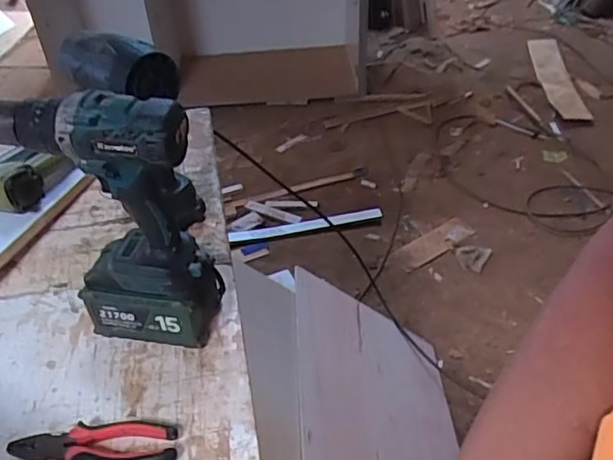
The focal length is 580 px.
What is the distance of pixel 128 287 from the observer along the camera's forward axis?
597mm

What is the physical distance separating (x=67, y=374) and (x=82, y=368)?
0.017 meters

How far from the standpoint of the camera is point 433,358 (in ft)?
5.098

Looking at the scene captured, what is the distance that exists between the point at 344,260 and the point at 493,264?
483 millimetres

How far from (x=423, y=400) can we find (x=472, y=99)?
1.729 m

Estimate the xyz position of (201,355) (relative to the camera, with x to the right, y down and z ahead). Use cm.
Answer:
(-11.6, 13.9, 63.5)

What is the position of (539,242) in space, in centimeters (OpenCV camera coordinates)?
(77.2, 4.3, 195.0)

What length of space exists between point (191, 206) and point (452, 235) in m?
1.347

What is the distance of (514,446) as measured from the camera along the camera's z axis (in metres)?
0.348

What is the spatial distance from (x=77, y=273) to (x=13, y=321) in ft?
0.315

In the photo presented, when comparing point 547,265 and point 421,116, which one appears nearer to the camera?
point 547,265

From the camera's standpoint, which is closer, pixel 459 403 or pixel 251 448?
pixel 251 448

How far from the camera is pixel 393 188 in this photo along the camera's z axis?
217.1 centimetres

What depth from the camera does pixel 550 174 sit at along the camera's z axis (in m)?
2.232

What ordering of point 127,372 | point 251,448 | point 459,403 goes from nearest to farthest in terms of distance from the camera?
1. point 251,448
2. point 127,372
3. point 459,403

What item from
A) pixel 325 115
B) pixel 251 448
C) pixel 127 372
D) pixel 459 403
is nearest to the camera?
pixel 251 448

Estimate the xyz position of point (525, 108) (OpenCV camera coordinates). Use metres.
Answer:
(0.963, -0.533, 2.611)

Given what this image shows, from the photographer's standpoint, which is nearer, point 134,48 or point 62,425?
point 62,425

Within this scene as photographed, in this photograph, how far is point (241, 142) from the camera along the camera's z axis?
7.973 feet

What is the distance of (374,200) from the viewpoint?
2.104m

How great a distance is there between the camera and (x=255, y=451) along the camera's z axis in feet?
1.800

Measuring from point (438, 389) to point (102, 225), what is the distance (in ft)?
3.209

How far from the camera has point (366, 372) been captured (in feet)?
4.191
